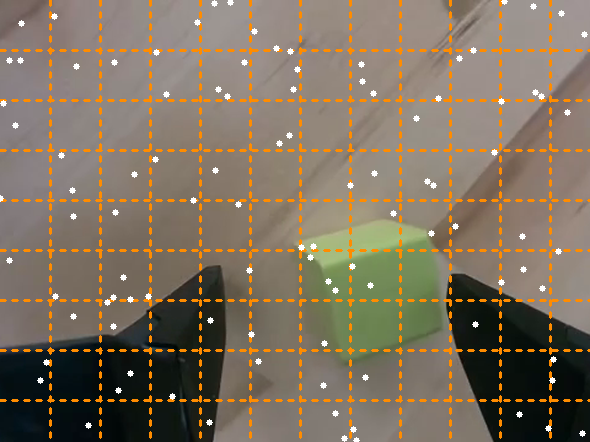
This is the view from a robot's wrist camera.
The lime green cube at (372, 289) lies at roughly 4.0 inches from the camera.
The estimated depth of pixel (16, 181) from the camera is 4.1 inches.
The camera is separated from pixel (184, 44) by 4.3 inches.
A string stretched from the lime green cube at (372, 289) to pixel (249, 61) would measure 2.8 inches.
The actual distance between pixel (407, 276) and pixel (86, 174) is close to 3.5 inches.
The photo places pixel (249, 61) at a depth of 4.5 inches.
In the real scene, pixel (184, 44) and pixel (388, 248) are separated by 3.0 inches, point to point.
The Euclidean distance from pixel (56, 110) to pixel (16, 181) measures 0.8 inches.
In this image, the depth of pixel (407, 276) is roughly 4.1 inches.
